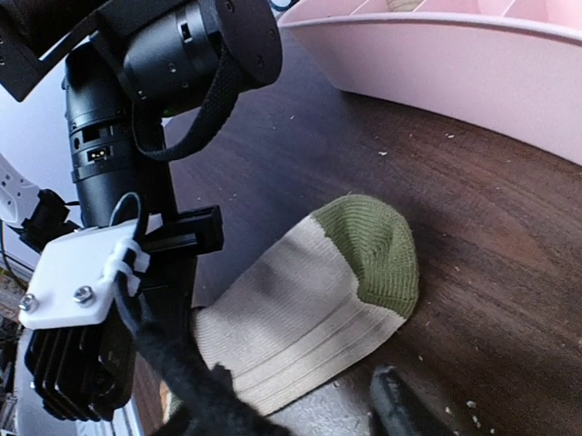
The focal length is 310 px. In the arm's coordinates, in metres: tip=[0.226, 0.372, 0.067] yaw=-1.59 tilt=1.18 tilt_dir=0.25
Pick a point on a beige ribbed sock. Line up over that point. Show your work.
Beige ribbed sock: at (332, 290)
Spot straight below the gripper: (300, 381)
Gap right in the picture ≈ -0.008 m (measured parallel to the ground, though from here the point appears right of the landing spot)
Gap up in the picture ≈ 0.053 m
Picture right, in the arm's axes = (cos(yaw), sin(yaw)) = (cos(-1.59), sin(-1.59)) = (-0.019, -1.000)
Picture up, in the arm's axes = (-sin(yaw), cos(yaw)) = (1.000, -0.019)
Move = gap right · picture right + gap up · picture up = -0.008 · (-0.019, -1.000) + 0.053 · (1.000, -0.019) = (0.053, 0.007) m
Goal = tip + move = (0.226, 0.372) + (0.053, 0.007) = (0.279, 0.379) m
Length of the move = √(0.053² + 0.007²) = 0.053 m
Lined up before the move (within 0.02 m)? 0.053 ≥ 0.02, so no
